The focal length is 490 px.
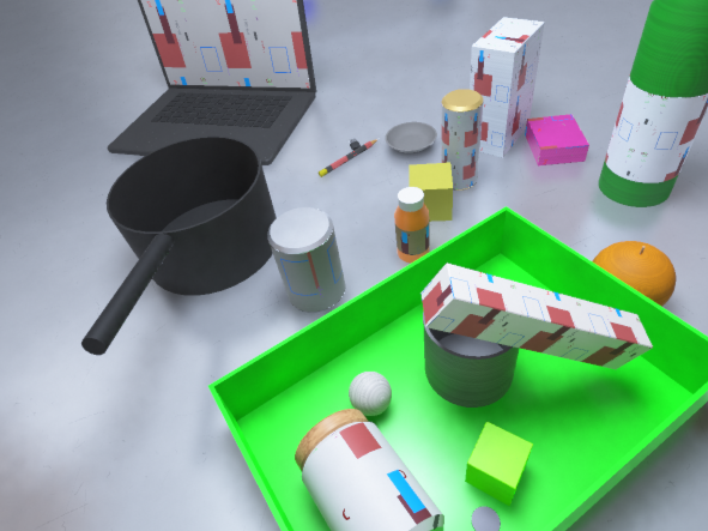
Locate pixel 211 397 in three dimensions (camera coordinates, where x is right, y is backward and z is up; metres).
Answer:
(-0.156, -0.531, -0.144)

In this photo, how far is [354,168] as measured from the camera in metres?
0.79

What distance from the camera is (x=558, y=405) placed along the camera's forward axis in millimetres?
476

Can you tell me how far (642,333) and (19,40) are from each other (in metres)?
1.77

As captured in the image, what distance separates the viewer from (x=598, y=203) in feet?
2.17

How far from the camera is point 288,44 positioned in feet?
2.96

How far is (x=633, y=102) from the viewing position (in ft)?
1.88

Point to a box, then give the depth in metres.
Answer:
[556,139], 0.720 metres

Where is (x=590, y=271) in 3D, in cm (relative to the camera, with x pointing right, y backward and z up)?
(24.0, -50.2, -0.6)

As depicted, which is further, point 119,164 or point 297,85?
point 297,85

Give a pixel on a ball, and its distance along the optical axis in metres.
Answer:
(370,393), 0.464 metres

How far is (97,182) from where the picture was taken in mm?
852

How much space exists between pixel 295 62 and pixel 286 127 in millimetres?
145

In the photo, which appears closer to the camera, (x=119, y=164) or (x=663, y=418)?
(x=663, y=418)

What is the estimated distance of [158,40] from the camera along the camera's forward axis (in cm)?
97.8

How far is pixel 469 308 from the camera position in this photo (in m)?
0.37

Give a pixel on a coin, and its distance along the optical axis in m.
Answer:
[485, 522], 0.413 m

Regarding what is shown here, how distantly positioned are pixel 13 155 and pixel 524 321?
1029 mm

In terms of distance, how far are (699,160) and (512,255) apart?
336 millimetres

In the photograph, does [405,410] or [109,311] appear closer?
[109,311]
